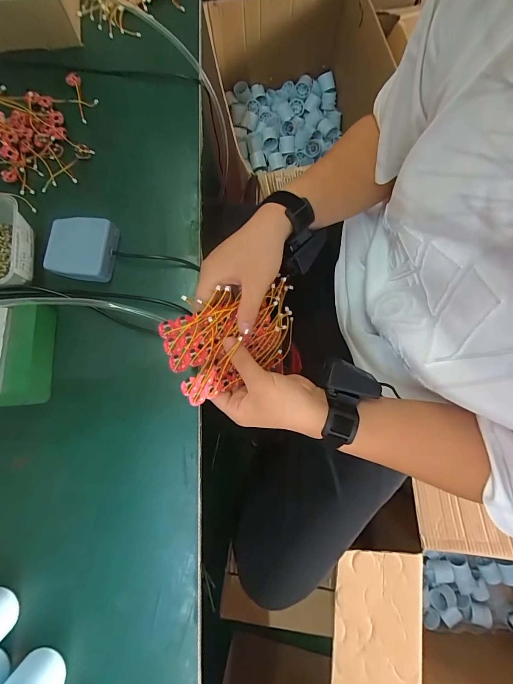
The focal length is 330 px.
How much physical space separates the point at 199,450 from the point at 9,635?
0.916 ft

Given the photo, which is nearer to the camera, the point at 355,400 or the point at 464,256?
the point at 464,256

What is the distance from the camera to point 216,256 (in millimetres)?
359

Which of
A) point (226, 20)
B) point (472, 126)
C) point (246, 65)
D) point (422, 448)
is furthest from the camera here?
point (246, 65)

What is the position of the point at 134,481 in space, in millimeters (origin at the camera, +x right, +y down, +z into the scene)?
(-151, 170, 426)

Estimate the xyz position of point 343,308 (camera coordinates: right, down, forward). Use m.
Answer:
(0.131, -0.054, 0.491)

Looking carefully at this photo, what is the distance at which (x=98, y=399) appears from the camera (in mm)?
441

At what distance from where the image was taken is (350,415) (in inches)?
14.24

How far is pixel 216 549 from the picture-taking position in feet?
3.524

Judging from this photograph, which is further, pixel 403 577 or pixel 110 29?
pixel 403 577

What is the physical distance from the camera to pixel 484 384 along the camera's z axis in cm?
28.8

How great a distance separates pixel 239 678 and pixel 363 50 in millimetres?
1817

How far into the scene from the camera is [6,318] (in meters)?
0.379

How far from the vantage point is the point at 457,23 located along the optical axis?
0.223 meters

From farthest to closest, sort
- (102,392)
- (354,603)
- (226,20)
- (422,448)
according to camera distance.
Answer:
(226,20)
(354,603)
(102,392)
(422,448)

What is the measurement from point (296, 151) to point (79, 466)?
1132 millimetres

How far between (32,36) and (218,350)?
1.788 ft

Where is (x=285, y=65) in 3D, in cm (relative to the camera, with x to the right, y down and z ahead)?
(10.1, -94.5, 102.8)

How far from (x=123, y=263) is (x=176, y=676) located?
0.484 meters

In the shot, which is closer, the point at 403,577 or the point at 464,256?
the point at 464,256

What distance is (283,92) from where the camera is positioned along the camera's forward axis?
1.106 meters

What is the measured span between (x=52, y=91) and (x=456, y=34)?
23.29 inches

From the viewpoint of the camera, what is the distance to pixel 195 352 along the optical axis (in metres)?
0.369
